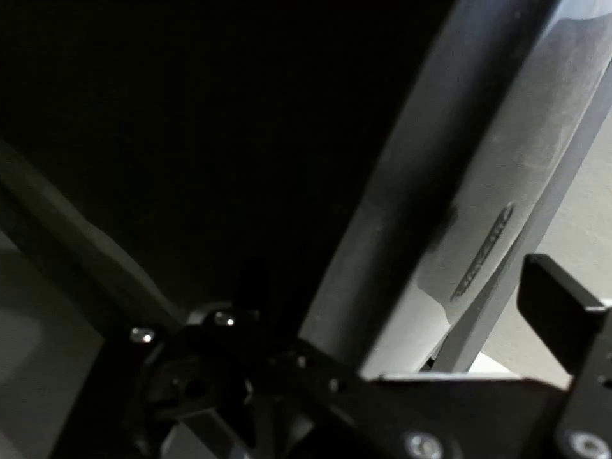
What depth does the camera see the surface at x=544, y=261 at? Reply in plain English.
The depth of the surface at x=544, y=261 is 14.9 centimetres.
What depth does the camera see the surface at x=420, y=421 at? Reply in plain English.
The depth of the surface at x=420, y=421 is 7.4 centimetres.
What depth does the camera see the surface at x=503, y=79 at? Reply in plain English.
The depth of the surface at x=503, y=79 is 11.3 centimetres.
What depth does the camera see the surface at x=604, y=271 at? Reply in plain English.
The depth of the surface at x=604, y=271 is 63.7 centimetres.
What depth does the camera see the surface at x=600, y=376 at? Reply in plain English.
The depth of the surface at x=600, y=376 is 8.7 centimetres.
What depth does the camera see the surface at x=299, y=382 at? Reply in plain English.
The depth of the surface at x=299, y=382 is 8.6 centimetres.
